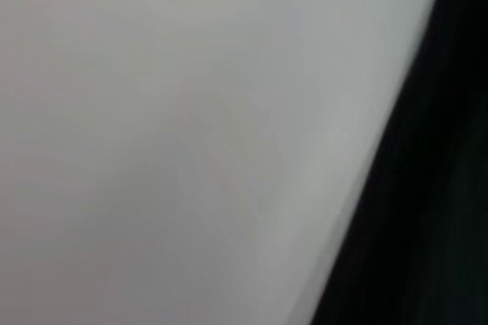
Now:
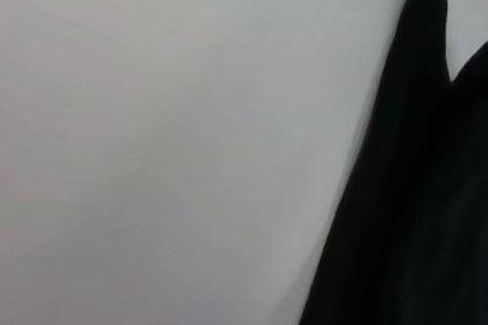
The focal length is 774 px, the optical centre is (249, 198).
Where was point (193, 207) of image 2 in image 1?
[270, 96]
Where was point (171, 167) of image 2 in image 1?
[254, 55]
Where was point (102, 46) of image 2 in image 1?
out of view
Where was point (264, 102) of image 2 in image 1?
[335, 0]
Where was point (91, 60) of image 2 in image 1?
out of view
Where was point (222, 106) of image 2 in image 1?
out of view
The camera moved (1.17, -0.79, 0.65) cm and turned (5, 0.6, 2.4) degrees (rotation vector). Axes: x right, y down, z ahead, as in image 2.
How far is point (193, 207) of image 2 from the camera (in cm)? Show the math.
Same point in image 1: (270, 96)
Lens distortion: small
With the camera's turn undone = (270, 96) rotated by (-5, -0.6, -2.4) degrees = (259, 163)
Parallax in x = 259 − 193 = 66 px
Pixels from centre = 259 − 249 = 10 px
Depth = (focal length × move right − pixels from centre × move ahead) / parallax = (774 × 1.17 − 10 × 0.65) / 66 = (905.58 − 6.5) / 66 = 899.08 / 66 = 13.6 cm
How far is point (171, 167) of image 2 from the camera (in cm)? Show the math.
Same point in image 1: (254, 55)
Lens distortion: small
With the camera's turn undone = (254, 55) rotated by (-5, -0.6, -2.4) degrees = (241, 124)
Parallax in x = 241 − 171 = 70 px
Pixels from centre = 241 − 249 = -8 px
Depth = (focal length × move right − pixels from centre × move ahead) / parallax = (774 × 1.17 − (-8) × 0.65) / 70 = (905.58 − (-5.2)) / 70 = 910.78 / 70 = 13.0 cm
